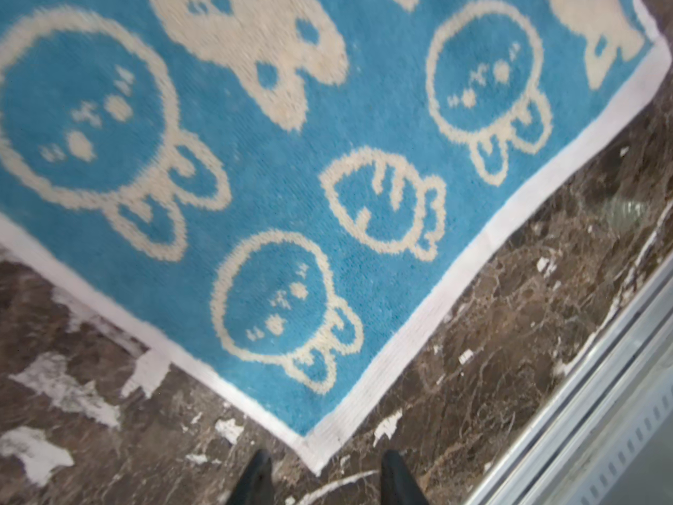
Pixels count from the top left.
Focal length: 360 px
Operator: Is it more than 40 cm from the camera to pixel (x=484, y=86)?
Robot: No.
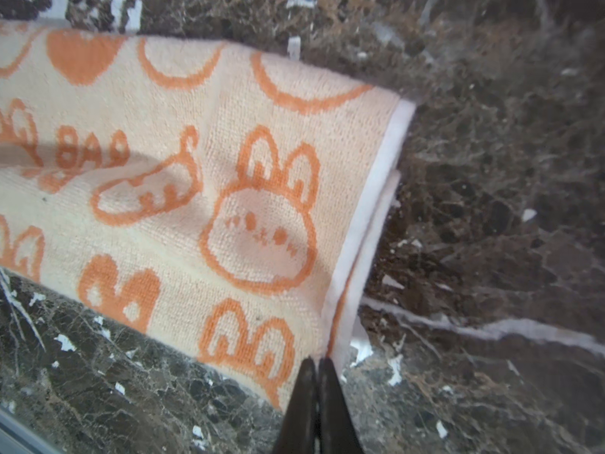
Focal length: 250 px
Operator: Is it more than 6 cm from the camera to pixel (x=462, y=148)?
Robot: Yes.
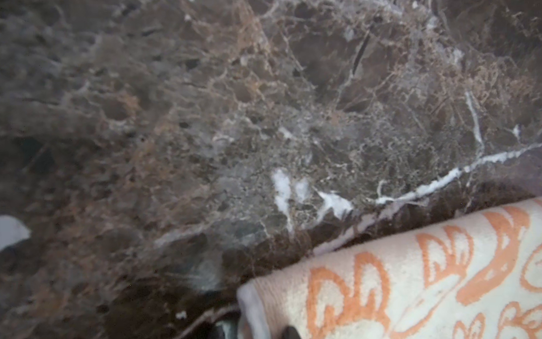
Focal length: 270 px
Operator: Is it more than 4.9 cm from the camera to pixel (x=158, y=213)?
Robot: Yes.
